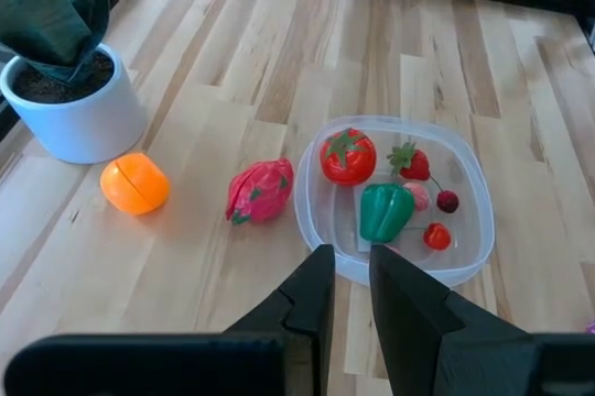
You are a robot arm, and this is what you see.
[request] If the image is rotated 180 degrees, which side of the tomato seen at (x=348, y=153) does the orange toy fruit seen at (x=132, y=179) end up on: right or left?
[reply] right
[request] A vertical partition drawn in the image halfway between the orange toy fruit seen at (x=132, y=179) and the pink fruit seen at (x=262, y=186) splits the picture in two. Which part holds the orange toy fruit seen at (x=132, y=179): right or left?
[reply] left
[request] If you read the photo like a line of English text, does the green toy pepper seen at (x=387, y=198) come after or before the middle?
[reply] after
